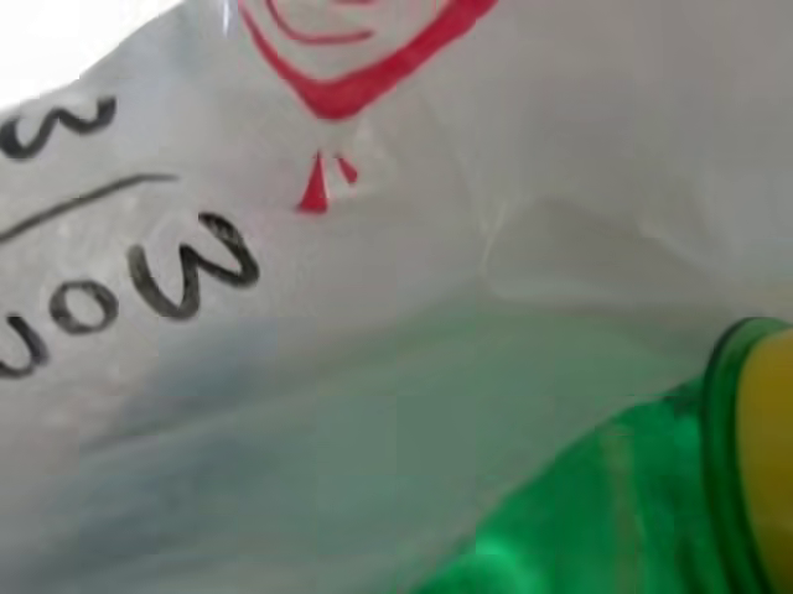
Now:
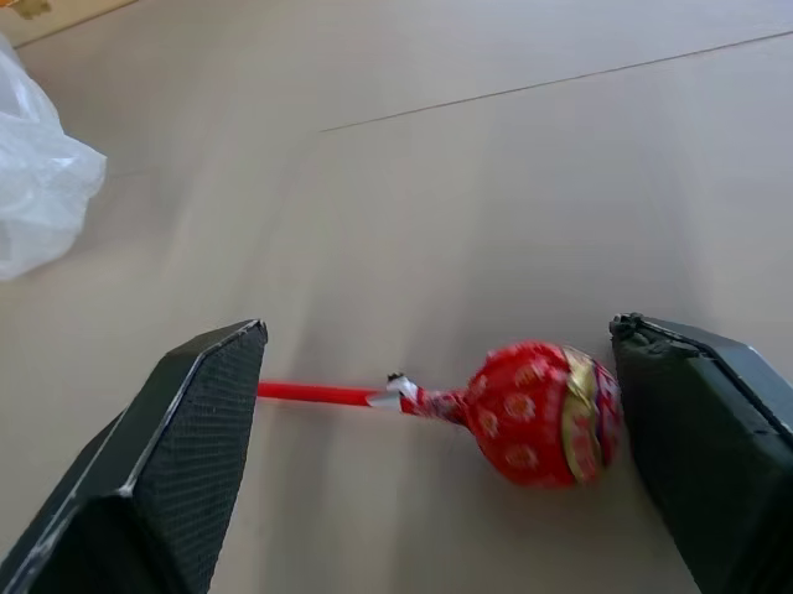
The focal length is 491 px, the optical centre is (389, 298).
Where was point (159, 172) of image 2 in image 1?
out of view
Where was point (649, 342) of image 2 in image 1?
on the gripper
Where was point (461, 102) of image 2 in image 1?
out of view
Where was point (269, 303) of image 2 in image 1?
out of view
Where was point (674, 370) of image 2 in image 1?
on the gripper
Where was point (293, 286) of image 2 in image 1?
out of view
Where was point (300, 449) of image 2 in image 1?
out of view
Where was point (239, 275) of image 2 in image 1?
out of view
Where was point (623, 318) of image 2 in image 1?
out of view
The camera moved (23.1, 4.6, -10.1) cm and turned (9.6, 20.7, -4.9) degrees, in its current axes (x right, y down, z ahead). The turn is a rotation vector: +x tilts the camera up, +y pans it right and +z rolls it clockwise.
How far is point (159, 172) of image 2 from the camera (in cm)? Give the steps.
Match in image 1: out of view, so can't triangulate
Depth by eye ≈ 22.8 cm
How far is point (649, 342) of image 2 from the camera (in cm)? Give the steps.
Match in image 1: it moves with the camera, so can't triangulate
Depth by eye ≈ 8.2 cm
